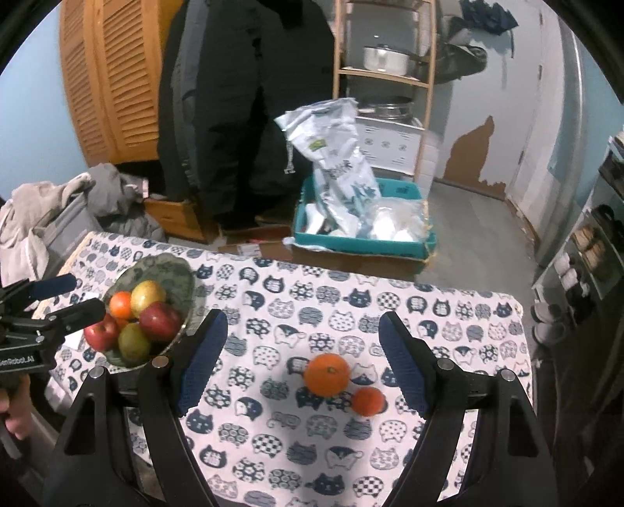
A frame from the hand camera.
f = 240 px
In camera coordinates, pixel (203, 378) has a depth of 8 centimetres.
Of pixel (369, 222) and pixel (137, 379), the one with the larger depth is pixel (369, 222).
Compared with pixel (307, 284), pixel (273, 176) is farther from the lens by 24 centimetres.
